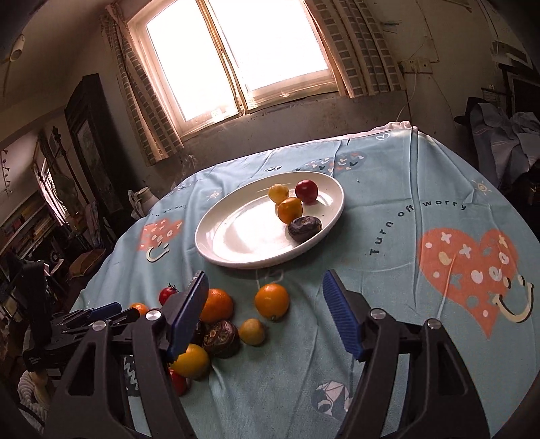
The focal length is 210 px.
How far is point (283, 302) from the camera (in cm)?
19.5
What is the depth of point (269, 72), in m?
0.92
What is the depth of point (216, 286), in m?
0.27
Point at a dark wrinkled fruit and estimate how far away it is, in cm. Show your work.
Pixel: (304, 227)
Edge pixels: (291, 236), (318, 218)
Size in the image = √((318 - 291)² + (236 - 218)²) = 32 px
Physical size ≈ 4.3 cm
Depth = focal length · physical size / size in the image = 210 · 4.3 / 32 = 28.2 cm
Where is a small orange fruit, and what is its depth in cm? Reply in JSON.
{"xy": [272, 298], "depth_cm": 19.6}
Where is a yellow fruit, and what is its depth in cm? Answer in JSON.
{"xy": [192, 363], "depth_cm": 15.2}
